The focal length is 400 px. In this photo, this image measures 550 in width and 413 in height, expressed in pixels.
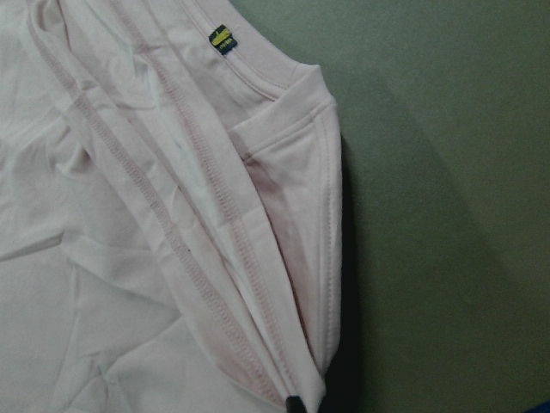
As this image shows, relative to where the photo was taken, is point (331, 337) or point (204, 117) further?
point (204, 117)

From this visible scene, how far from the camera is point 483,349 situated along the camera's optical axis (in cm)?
19.3

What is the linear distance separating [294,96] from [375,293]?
0.370 ft

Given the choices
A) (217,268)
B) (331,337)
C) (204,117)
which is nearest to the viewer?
(331,337)

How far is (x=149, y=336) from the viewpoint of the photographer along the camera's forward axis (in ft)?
0.753

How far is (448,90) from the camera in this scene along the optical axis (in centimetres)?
20.1

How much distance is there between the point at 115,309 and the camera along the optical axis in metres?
0.240

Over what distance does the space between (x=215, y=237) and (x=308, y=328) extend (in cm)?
6.5

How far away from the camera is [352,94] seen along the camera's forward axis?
214 millimetres

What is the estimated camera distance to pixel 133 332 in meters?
0.233

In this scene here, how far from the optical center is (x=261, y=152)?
21.6cm

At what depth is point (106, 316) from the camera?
24.1 centimetres

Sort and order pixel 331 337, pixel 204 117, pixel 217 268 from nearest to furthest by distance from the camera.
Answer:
pixel 331 337 < pixel 217 268 < pixel 204 117

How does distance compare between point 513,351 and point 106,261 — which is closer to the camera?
point 513,351

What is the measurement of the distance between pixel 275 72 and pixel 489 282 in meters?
0.156

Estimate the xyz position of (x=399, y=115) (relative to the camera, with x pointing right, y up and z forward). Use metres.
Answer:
(0.064, 0.047, 0.207)

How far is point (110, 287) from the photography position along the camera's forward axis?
242mm

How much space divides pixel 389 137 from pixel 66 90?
0.204 m

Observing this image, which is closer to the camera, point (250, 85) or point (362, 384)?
point (362, 384)

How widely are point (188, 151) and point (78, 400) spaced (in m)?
0.165

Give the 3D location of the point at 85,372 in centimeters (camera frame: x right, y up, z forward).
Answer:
(-11.4, -10.1, 23.8)

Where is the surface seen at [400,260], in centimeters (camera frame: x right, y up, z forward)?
(6.4, -2.8, 20.4)
